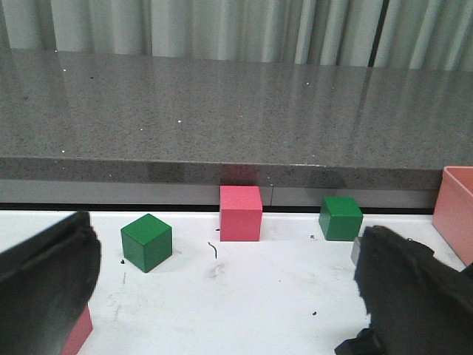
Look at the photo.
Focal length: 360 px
How wide does the hand have to open to take the larger pink cube @ x=240, y=201? Answer: 0.058 m
distance from the pink bin @ x=452, y=221 to the larger pink cube @ x=240, y=201? Answer: 0.315 m
camera to the larger pink cube @ x=240, y=201 distance pls Answer: 0.522 m
